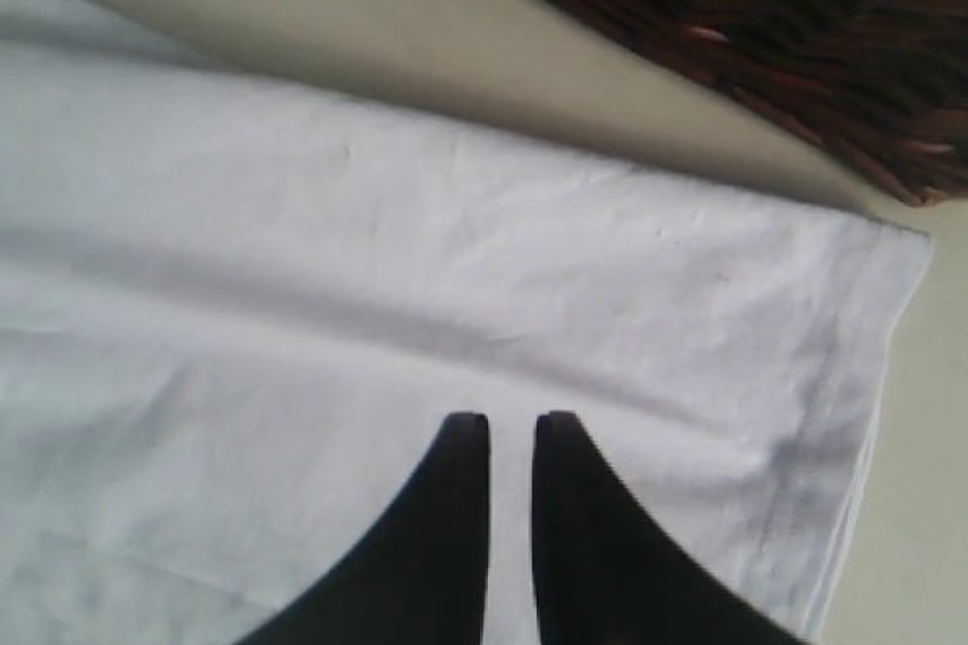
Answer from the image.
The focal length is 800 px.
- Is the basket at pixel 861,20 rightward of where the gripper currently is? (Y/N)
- Y
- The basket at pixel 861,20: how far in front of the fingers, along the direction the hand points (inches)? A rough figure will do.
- around 4 inches
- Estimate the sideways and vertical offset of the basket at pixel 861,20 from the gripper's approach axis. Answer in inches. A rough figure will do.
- right 4 inches, up 2 inches
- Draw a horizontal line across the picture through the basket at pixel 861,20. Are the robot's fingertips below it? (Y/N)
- Y
